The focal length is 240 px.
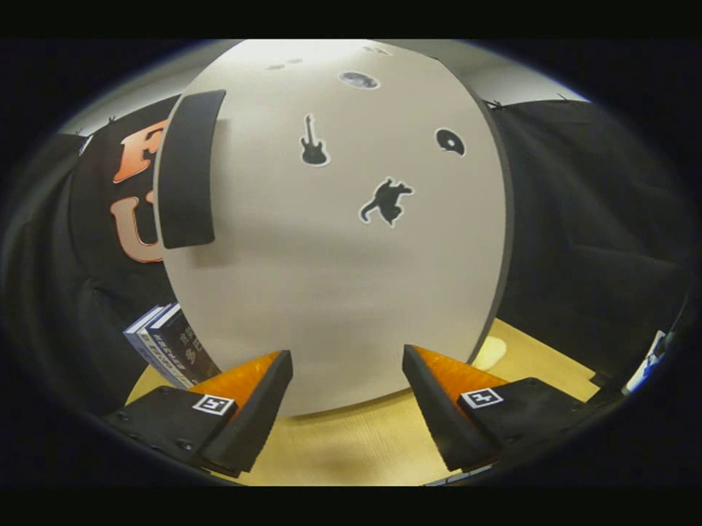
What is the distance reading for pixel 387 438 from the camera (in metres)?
0.285

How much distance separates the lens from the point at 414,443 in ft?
0.885

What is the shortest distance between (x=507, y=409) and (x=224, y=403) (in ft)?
0.359

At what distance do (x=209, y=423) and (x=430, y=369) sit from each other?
11.1 centimetres

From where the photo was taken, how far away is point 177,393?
66mm

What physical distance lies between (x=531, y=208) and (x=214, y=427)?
1.029 metres

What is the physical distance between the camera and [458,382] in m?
0.094

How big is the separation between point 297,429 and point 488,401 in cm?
37.6

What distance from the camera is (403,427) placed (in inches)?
12.07

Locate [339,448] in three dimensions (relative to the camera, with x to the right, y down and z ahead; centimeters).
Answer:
(-1.5, 33.4, 26.5)

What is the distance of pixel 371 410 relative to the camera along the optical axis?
35.3 centimetres

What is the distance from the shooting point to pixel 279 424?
0.303 meters

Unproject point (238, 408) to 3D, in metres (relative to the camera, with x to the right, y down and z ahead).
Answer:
(-0.047, 0.070, 0.075)

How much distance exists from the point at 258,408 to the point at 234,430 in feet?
0.079

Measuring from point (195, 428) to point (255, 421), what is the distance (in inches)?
1.21

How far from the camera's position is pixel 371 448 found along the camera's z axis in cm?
26.5

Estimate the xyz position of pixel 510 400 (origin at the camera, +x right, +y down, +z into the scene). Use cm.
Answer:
(6.4, 6.1, 6.3)

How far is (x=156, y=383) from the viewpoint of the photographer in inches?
13.76
